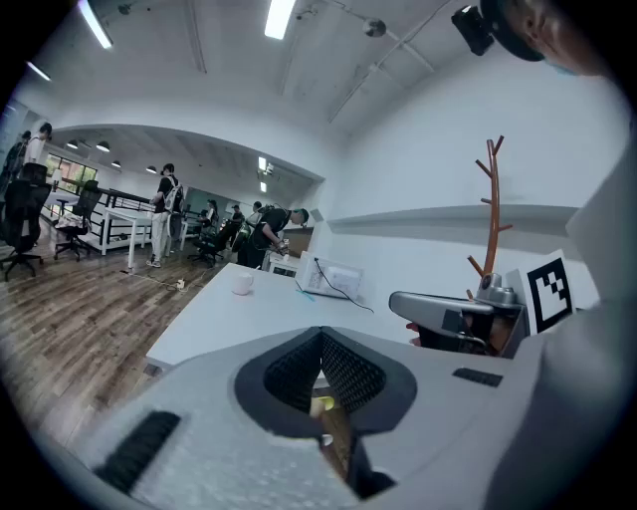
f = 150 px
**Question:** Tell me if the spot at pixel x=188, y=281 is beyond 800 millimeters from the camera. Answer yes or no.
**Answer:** yes

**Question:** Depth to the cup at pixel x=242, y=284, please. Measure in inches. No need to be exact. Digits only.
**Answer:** 25

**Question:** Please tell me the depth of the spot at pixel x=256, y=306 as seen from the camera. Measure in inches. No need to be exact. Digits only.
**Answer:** 24

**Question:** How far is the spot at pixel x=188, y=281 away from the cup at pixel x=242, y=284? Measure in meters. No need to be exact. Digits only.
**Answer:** 2.07

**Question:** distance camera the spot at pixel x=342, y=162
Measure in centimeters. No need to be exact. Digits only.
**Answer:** 223

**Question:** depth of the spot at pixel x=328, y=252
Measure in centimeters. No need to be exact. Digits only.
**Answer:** 218

